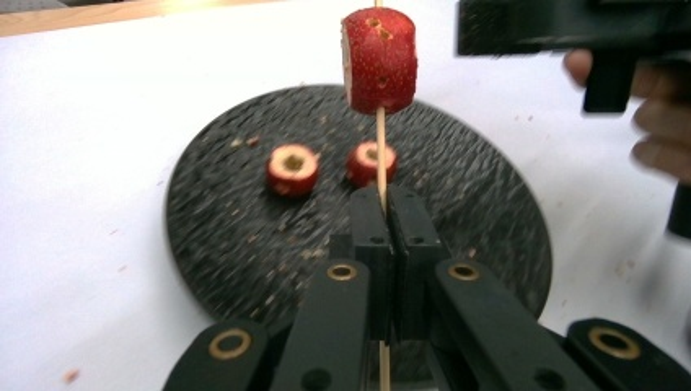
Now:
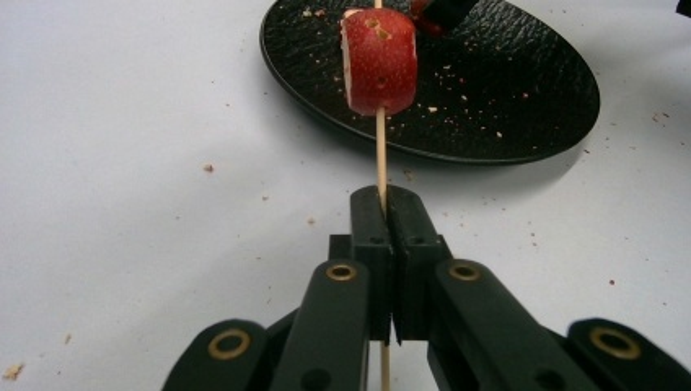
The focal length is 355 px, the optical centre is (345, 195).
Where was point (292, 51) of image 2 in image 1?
[206, 201]
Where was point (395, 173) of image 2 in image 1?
hidden
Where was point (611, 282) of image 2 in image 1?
out of view
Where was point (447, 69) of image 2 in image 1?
hidden
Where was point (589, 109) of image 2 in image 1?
[538, 284]
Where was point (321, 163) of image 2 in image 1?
hidden
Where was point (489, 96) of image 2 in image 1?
hidden
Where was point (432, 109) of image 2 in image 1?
hidden
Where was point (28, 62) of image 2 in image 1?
out of view
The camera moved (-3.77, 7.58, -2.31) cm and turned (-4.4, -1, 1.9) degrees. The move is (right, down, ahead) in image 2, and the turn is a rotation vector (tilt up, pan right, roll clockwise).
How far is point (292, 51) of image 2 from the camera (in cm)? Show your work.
In image 1: (206, 201)
Lens distortion: small
With the camera's turn undone = (206, 201) rotated by (4.4, 1, -1.9) degrees = (213, 178)
Shift in y = 178 - 51 = 127 px
Pixels from centre = 178 - 195 = -17 px
Depth = (focal length * move down - pixels from centre * move ahead) / shift = (355 * 7.58 - (-17) * (-2.31)) / 127 = (2690.9 - 39.27) / 127 = 2651.63 / 127 = 20.9 cm
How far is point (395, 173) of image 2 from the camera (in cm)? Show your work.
In image 1: hidden, so can't triangulate
Estimated depth: about 18.0 cm
